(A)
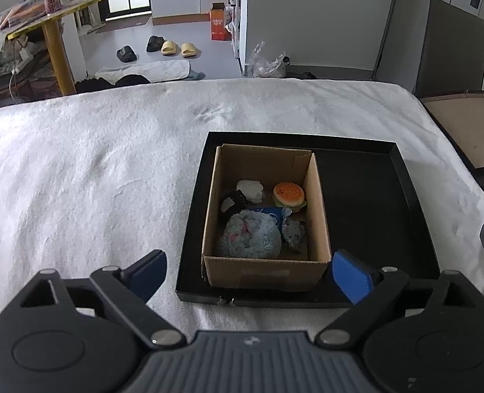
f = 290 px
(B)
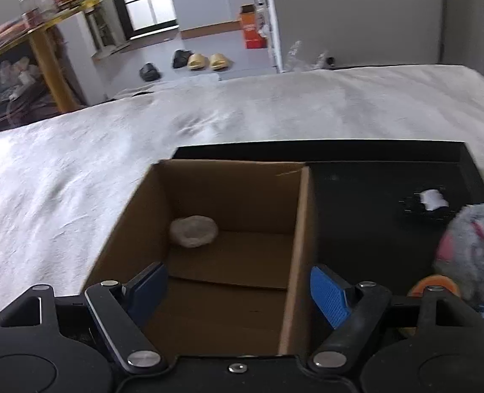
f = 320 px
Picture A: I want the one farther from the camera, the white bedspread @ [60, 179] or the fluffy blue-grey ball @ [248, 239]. The white bedspread is further away.
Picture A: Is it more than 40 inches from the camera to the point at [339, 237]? Nope
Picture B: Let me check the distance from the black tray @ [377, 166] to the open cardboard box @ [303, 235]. About 8.9 inches.
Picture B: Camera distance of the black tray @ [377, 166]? 14.3 inches, roughly.
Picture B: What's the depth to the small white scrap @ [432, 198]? It's roughly 11.5 inches from the lens.
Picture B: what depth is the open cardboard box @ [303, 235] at Maybe 7.4 inches.
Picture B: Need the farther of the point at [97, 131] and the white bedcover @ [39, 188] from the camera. The farther one is the point at [97, 131].
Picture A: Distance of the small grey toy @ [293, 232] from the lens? Its depth is about 15.0 inches.
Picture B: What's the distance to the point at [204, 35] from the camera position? The depth is 91.7 inches.
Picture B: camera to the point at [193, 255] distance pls Maybe 11.9 inches.
